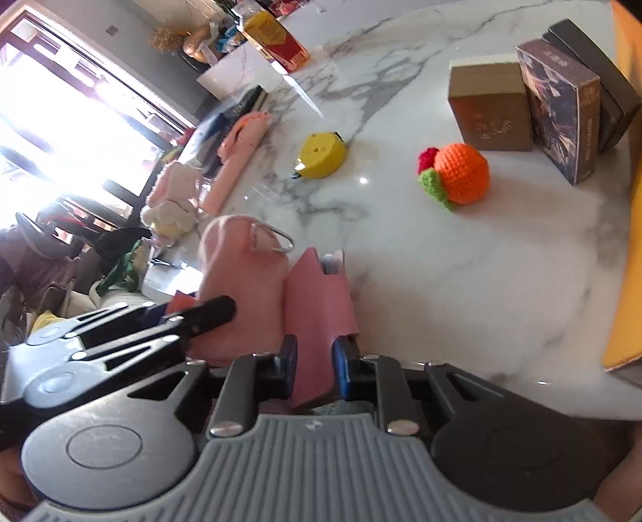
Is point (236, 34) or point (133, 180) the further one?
point (133, 180)

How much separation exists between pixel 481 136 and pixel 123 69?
276.9cm

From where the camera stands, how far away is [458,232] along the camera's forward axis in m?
0.195

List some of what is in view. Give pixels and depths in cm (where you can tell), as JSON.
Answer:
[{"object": "metal ring", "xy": [277, 239]}, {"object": "pouch", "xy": [241, 281], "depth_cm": 20.1}, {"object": "wallet", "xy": [317, 297], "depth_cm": 16.7}]

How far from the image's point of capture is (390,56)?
0.337 m

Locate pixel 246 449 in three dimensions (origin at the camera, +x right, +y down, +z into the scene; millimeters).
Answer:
(-14, 34, 50)

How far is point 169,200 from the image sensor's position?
402 mm

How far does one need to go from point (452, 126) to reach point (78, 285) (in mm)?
1292

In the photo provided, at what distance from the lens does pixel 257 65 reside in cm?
182.5

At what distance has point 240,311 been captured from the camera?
0.636 ft

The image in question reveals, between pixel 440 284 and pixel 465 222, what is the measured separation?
50mm

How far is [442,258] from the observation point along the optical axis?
0.195 meters

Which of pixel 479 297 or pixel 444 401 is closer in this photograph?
pixel 444 401

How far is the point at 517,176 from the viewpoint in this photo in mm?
179

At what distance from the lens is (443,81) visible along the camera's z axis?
26.0 cm

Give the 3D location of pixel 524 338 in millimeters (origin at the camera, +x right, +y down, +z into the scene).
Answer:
(122, 40, 143)

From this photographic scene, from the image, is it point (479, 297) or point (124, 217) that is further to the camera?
point (124, 217)

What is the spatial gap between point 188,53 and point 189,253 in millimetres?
2280
